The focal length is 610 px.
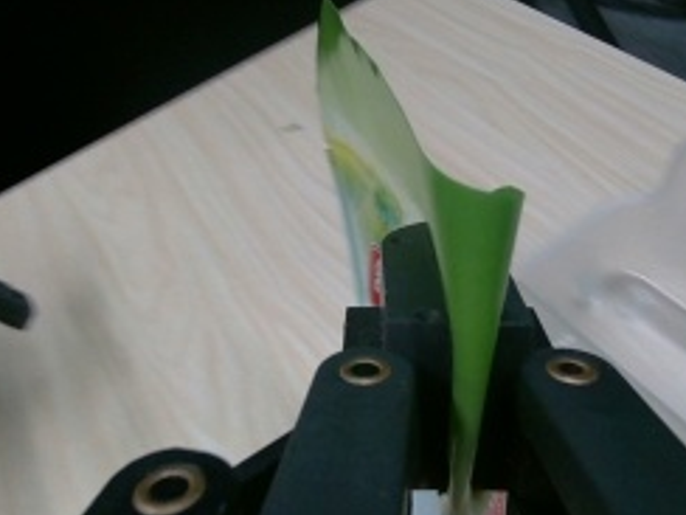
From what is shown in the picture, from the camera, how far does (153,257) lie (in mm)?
401

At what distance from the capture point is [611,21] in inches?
57.06

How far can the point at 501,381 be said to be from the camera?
7.9 centimetres

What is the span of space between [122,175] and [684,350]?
386mm

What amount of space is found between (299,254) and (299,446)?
31.3 cm

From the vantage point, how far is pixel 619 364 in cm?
28.4

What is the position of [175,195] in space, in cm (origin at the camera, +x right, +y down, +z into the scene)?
(-11.6, -4.4, 43.3)

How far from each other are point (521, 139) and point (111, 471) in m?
0.306

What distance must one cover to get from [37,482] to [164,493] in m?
0.308

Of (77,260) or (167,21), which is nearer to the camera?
(77,260)

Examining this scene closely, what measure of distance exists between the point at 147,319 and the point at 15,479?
10.3 cm

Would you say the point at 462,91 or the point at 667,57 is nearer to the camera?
the point at 462,91

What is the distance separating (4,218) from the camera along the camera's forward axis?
46.5 cm

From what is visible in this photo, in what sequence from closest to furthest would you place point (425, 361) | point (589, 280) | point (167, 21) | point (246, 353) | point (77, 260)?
point (425, 361) → point (589, 280) → point (246, 353) → point (77, 260) → point (167, 21)

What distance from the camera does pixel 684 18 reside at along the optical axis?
1383mm

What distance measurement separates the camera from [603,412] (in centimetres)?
6.3

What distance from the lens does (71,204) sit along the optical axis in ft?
1.492

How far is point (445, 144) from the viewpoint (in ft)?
1.324

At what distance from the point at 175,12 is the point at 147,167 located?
28.1 cm

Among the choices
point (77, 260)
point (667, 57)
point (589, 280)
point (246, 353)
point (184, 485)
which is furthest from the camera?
point (667, 57)

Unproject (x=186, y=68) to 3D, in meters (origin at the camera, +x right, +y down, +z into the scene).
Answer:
(-0.175, -0.213, 0.693)

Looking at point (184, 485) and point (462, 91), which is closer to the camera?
point (184, 485)

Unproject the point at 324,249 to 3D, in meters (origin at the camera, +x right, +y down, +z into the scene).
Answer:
(-0.010, -0.005, 0.370)
